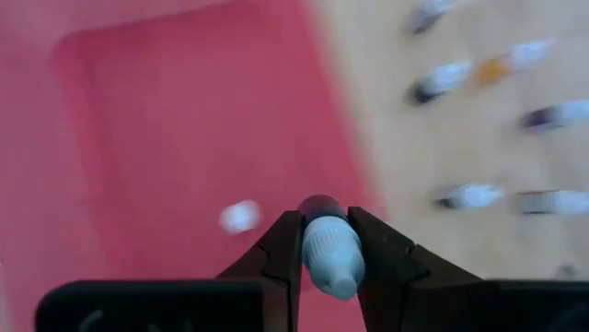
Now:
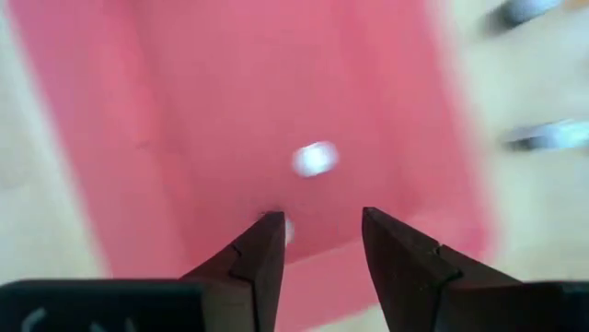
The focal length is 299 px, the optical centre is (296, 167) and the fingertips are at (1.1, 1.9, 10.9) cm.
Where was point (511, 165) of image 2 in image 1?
[439, 222]
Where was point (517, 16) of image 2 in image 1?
[430, 91]
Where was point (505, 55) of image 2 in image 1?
[425, 124]
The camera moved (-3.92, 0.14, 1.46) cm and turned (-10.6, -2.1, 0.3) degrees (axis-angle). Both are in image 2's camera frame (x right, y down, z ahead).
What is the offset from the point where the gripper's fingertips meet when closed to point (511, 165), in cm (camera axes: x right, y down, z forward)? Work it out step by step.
Match in image 1: (439, 222)
Lens distortion: small
With the camera's turn undone = (439, 222) rotated by (10.6, 2.1, -0.3) degrees = (450, 166)
Disparity in x = 450 − 511 = -61 px
Pixels from centre = 450 − 296 = 154 px
Depth = (focal length × move right − pixels from centre × move ahead) / disparity = (299 × (-3.92) − 154 × 1.46) / (-61) = (-1172.08 − 224.84) / (-61) = -1396.92 / (-61) = 22.9 cm
Right of the camera ≈ 16.7 cm
Down from the camera ≈ -0.1 cm
Offset = (right, down, depth) − fingertips = (16.7, -0.1, 22.9) − (1.1, 1.9, 10.9) = (15.6, -2.0, 12.0) cm
Is that point where the fingertips would close? no
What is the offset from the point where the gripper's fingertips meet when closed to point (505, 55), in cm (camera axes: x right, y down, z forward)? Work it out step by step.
Match in image 1: (425, 124)
Lens distortion: small
With the camera's turn undone = (425, 124) rotated by (10.6, 2.1, -0.3) degrees = (444, 63)
Disparity in x = 444 − 505 = -61 px
Pixels from centre = 444 − 296 = 148 px
Depth = (focal length × move right − pixels from centre × move ahead) / disparity = (299 × (-3.92) − 148 × 1.46) / (-61) = (-1172.08 − 216.08) / (-61) = -1388.16 / (-61) = 22.8 cm
Right of the camera ≈ 16.2 cm
Down from the camera ≈ -8.6 cm
Offset = (right, down, depth) − fingertips = (16.2, -8.6, 22.8) − (1.1, 1.9, 10.9) = (15.1, -10.5, 11.9) cm
Is that point where the fingertips would close? no
